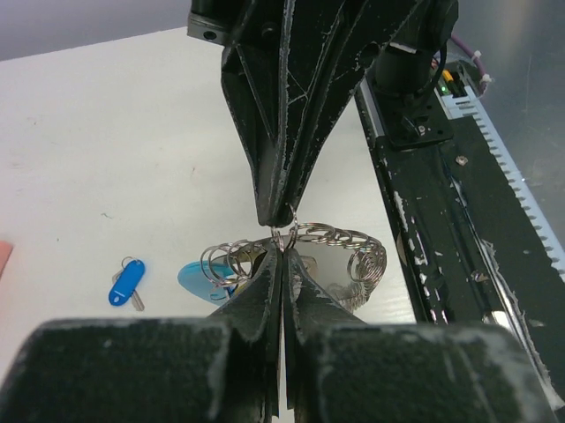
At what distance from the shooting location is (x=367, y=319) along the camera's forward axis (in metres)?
0.29

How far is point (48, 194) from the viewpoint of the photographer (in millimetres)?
419

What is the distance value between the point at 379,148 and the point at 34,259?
0.40 m

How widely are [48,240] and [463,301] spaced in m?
0.43

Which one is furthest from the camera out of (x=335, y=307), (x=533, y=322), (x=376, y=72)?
(x=376, y=72)

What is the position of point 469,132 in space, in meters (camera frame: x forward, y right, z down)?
(0.376, 0.199, -0.086)

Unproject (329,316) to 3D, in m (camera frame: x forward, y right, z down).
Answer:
(0.077, 0.009, 0.024)

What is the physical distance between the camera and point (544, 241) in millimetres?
305

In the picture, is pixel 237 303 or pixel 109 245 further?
pixel 109 245

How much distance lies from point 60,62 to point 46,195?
0.941 ft

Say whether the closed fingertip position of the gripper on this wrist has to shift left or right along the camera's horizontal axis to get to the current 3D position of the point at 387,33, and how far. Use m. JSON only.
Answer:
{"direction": "right", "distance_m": 0.038}

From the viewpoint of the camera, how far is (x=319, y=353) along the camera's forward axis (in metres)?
0.03

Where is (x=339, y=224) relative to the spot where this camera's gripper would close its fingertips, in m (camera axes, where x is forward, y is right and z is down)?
(0.197, 0.054, -0.006)

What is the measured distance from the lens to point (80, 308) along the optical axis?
0.33 metres

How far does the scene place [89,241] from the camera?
0.37m

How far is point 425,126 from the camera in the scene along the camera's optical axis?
38.2 cm

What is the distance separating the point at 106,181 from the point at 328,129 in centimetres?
36.7

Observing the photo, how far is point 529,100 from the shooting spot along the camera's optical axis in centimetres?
39.1

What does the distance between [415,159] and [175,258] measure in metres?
0.27

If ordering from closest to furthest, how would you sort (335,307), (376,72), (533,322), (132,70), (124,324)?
(124,324)
(335,307)
(533,322)
(376,72)
(132,70)

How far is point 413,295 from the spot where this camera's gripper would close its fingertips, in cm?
19.6

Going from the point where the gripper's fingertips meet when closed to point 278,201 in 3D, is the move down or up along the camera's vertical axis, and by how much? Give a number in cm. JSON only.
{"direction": "up", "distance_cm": 2.3}

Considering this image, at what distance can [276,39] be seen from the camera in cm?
14.2

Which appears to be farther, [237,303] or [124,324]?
[237,303]

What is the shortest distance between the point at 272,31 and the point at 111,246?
314 mm

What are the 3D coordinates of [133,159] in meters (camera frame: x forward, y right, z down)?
(0.431, -0.194, -0.065)

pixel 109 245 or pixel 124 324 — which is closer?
pixel 124 324
